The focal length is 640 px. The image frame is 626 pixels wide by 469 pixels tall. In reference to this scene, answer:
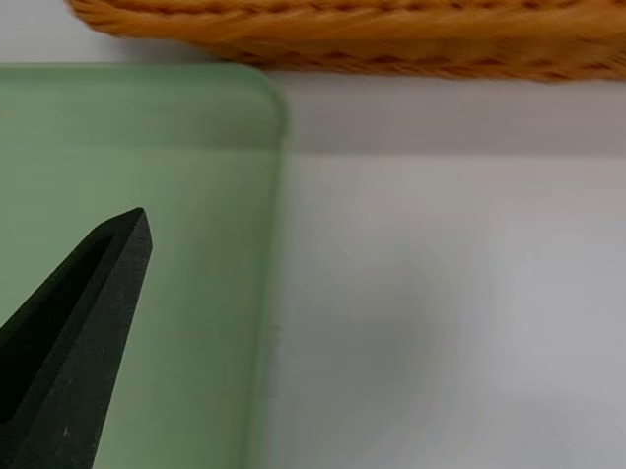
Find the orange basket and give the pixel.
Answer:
(469,36)

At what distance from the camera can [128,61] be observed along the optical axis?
0.346 meters

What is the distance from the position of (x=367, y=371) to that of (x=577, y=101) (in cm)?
16.3

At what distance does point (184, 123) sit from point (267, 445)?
16.3cm

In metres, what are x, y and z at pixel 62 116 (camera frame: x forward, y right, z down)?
(0.340, -0.130, -0.061)

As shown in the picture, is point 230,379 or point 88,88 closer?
point 230,379

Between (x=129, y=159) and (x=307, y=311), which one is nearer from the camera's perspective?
(x=307, y=311)

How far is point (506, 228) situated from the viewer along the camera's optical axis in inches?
11.27

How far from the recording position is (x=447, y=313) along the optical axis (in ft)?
0.908

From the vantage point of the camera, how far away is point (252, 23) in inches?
9.30

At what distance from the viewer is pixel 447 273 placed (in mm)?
283

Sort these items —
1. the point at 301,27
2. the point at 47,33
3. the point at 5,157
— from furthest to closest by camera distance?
the point at 47,33 → the point at 5,157 → the point at 301,27

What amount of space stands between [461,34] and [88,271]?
17.2 centimetres

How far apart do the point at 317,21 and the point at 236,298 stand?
12.7cm

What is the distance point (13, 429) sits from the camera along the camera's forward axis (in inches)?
2.83

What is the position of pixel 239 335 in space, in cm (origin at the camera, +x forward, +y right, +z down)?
(28.6, -3.3, 4.5)

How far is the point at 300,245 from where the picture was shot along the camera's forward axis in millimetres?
298

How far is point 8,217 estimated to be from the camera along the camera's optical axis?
1.061 feet
